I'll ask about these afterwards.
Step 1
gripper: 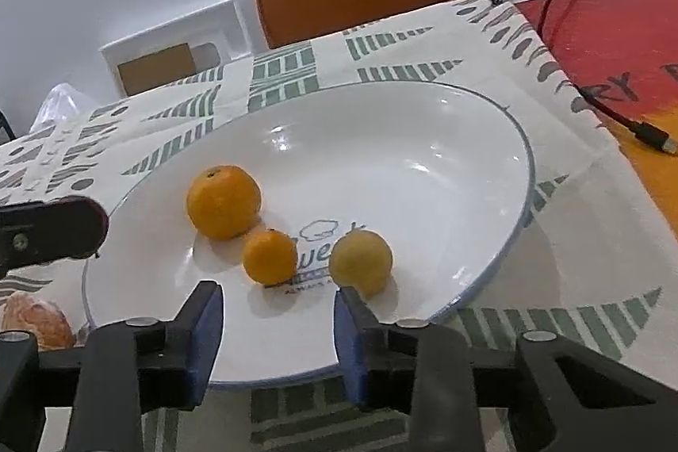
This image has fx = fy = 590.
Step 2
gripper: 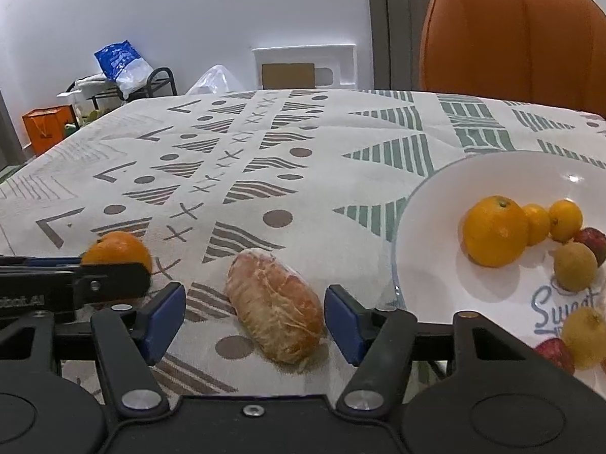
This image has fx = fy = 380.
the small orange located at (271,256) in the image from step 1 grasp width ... 0.024 meters
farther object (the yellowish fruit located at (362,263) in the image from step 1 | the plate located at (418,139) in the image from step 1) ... the plate
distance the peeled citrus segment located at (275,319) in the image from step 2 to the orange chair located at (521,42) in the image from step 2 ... 0.681 meters
